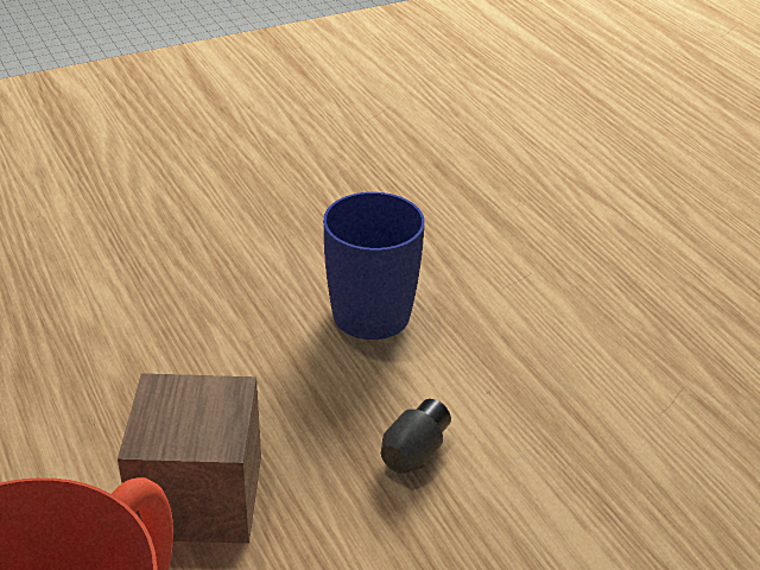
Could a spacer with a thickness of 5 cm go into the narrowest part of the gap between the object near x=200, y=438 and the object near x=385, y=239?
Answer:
Yes
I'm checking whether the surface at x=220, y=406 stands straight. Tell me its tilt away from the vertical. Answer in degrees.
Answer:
90 deg
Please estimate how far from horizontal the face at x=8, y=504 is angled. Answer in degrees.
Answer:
89 deg
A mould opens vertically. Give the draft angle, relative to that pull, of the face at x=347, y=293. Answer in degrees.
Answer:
5 deg
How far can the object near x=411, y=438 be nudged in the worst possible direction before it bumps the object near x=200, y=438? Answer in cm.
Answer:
5 cm
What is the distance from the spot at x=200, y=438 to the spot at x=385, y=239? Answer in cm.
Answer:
16 cm
